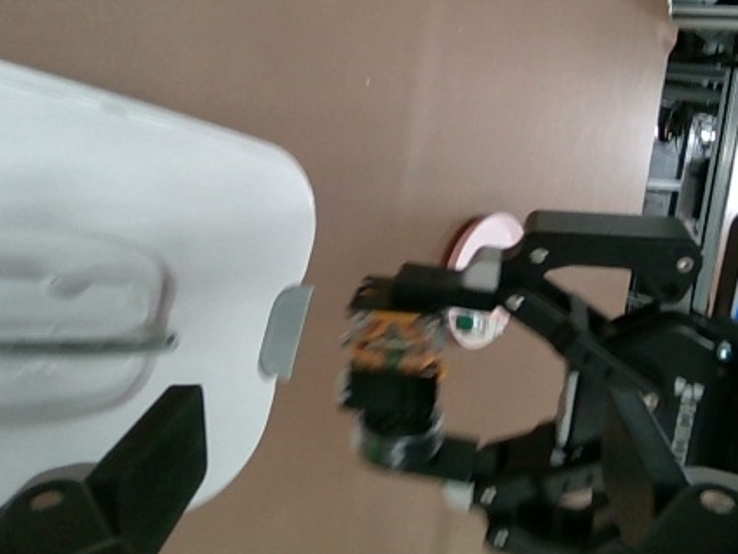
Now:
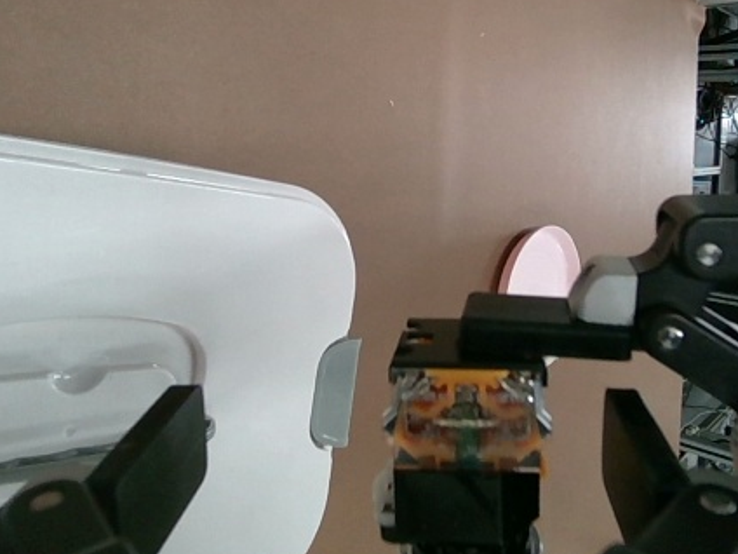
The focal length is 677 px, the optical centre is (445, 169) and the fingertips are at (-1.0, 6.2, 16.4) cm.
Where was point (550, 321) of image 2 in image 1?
[446, 286]
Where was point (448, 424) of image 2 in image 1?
[381, 345]
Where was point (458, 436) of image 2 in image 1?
[387, 352]
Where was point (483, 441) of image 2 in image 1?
[401, 355]
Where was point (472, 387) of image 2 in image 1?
[396, 323]
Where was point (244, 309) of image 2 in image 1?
[213, 247]
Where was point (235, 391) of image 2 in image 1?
[199, 316]
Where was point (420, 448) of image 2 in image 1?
[363, 358]
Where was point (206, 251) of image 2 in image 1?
[185, 193]
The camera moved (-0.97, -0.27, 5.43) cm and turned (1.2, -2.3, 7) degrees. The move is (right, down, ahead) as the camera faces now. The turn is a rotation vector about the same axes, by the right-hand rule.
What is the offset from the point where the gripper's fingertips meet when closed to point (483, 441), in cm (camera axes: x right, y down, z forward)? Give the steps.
Match in image 1: (401, 355)
Lens distortion: small
Without the rotation = (401, 355) rotated by (-1.2, 2.3, -7) degrees = (452, 372)
Disparity in y = 372 - 441 = -69 px
Pixels from centre = 372 - 169 = 203 px
Depth = (focal length * move down - pixels from centre * move ahead) / disparity = (677 * (-0.27) - 203 * 5.43) / (-69) = (-182.79 - 1102.29) / (-69) = -1285.08 / (-69) = 18.6 cm
Right of the camera = (x - centre x) * depth / focal length = (483 - 445) * 18.6 / 677 = 1.0 cm
Down from the camera = (y - centre y) * depth / focal length = (441 - 169) * 18.6 / 677 = 7.5 cm
From the fingertips = (right, down, depth) - fingertips = (1.0, 7.5, 18.6) - (-1.0, 6.2, 16.4) = (2.0, 1.3, 2.2) cm
Between the fingers? no
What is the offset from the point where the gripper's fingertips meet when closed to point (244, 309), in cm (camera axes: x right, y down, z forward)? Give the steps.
Match in image 1: (213, 247)
Lens distortion: small
Without the rotation = (213, 247) rotated by (-1.2, 2.3, -7) degrees = (254, 286)
Disparity in y = 286 - 309 = -23 px
Pixels from centre = 286 - 169 = 117 px
Depth = (focal length * move down - pixels from centre * move ahead) / disparity = (677 * (-0.27) - 117 * 5.43) / (-23) = (-182.79 - 635.31) / (-23) = -818.1 / (-23) = 35.6 cm
Right of the camera = (x - centre x) * depth / focal length = (244 - 445) * 35.6 / 677 = -10.6 cm
Down from the camera = (y - centre y) * depth / focal length = (309 - 169) * 35.6 / 677 = 7.4 cm
From the fingertips = (right, down, depth) - fingertips = (-10.6, 7.4, 35.6) - (-1.0, 6.2, 16.4) = (-9.6, 1.2, 19.2) cm
Between the fingers? no
